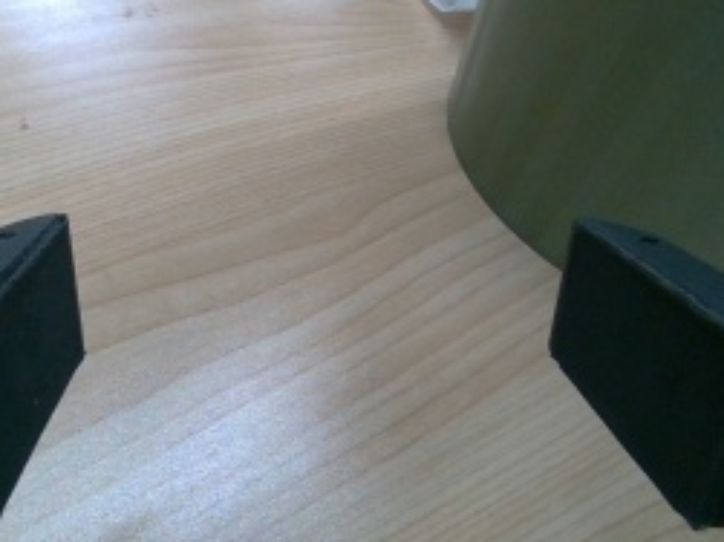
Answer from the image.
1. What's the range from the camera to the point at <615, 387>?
10 centimeters
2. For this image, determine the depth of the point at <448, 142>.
24 centimeters
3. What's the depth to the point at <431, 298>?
20 centimeters
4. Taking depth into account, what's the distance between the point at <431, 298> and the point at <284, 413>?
6 centimeters
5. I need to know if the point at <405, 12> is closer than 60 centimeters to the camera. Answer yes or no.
yes
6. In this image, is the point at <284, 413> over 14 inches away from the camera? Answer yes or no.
no
